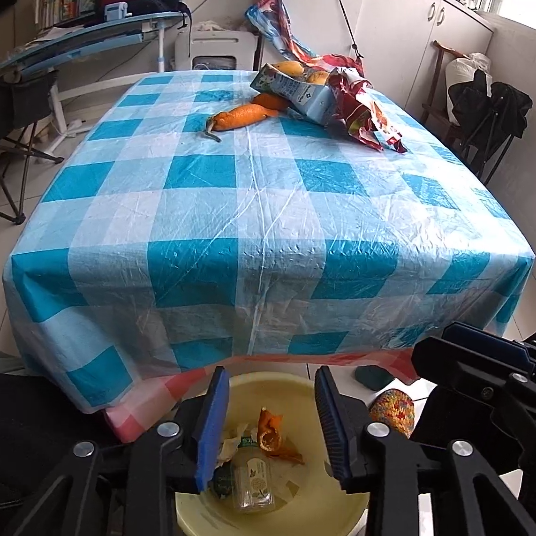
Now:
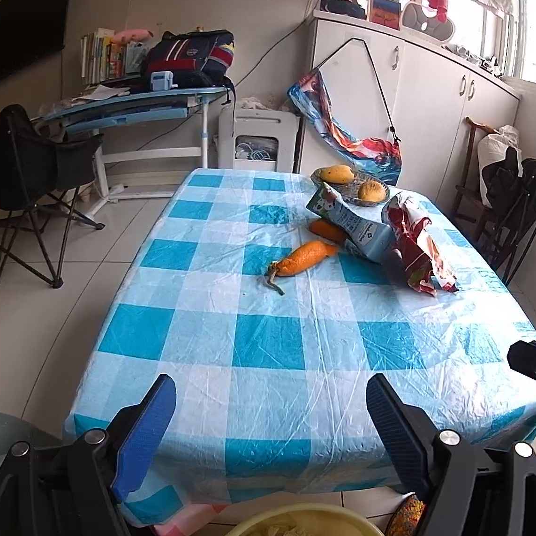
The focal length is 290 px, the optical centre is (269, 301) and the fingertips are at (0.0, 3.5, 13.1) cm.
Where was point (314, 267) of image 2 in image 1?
[254, 124]
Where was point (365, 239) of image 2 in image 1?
[304, 99]
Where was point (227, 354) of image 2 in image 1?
[160, 181]
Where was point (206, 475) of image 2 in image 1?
[137, 305]
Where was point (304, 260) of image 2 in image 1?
[242, 115]
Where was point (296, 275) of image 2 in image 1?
[234, 129]
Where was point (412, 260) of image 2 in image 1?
[351, 112]
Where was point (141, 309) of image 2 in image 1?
[84, 167]
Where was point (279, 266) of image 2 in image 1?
[216, 118]
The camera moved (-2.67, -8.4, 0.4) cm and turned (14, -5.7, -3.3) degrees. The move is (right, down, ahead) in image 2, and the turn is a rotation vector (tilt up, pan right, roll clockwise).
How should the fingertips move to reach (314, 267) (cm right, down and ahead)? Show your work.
Match in image 1: (254, 124)
Lens distortion: too large to triangulate
Depth by eye: about 31.0 cm
Right of the camera = (x - centre x) * depth / focal length = (314 - 269) * 31.0 / 290 = 4.8 cm
Down from the camera = (y - centre y) * depth / focal length = (267 - 301) * 31.0 / 290 = -3.6 cm
From the fingertips = (right, down, depth) - fingertips = (4.8, -3.6, 31.0) - (0.0, 3.5, 13.1) = (4.8, -7.1, 17.9) cm
Between the fingers? no
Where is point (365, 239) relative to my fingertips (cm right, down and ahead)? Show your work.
Match in image 1: (304, 99)
Lens distortion: too large to triangulate
Depth by eye: about 30.2 cm
Right of the camera: about 10.6 cm
Down from the camera: about -6.8 cm
From the fingertips = (right, down, depth) - fingertips = (10.6, -6.8, 30.2) - (0.0, 3.5, 13.1) = (10.6, -10.3, 17.1) cm
Between the fingers? no
